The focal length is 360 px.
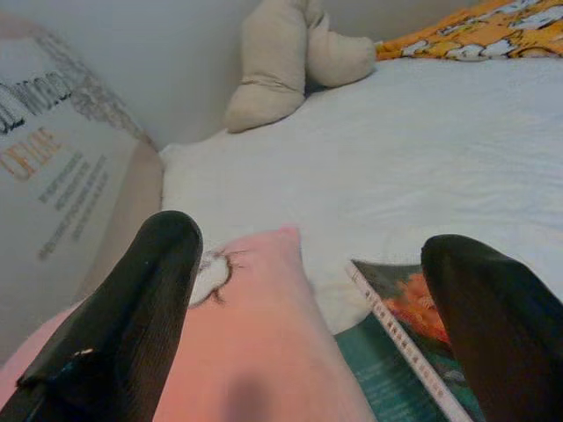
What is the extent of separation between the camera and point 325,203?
0.54 m

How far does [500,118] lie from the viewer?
1.884ft

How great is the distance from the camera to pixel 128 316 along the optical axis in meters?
0.06

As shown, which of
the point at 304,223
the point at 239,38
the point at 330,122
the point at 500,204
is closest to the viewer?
the point at 500,204

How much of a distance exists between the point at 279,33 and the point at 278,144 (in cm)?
35.7

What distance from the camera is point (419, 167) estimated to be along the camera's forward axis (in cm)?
53.4

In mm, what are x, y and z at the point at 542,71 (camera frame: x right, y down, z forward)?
(480, -264, 667)

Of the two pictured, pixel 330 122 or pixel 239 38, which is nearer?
pixel 330 122

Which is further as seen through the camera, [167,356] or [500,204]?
[500,204]

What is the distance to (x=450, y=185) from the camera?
46.9 centimetres

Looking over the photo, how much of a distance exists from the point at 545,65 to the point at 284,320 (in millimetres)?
774

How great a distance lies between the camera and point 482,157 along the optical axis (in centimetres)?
49.7

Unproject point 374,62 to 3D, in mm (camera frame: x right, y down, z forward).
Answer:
(256, -433, 1032)

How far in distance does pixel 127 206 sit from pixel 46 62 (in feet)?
1.23

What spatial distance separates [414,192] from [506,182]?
0.351 feet

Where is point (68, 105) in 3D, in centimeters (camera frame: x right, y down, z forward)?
(-43.6, -21.4, 71.1)

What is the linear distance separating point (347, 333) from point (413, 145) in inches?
15.51

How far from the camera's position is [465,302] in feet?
0.27

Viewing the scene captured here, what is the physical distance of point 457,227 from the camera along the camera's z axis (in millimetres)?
396

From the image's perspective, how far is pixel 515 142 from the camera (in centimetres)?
50.1

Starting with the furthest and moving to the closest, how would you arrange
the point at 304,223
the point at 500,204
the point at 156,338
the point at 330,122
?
the point at 330,122 > the point at 304,223 > the point at 500,204 > the point at 156,338

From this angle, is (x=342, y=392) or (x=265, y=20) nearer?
(x=342, y=392)

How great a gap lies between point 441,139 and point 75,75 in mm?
835
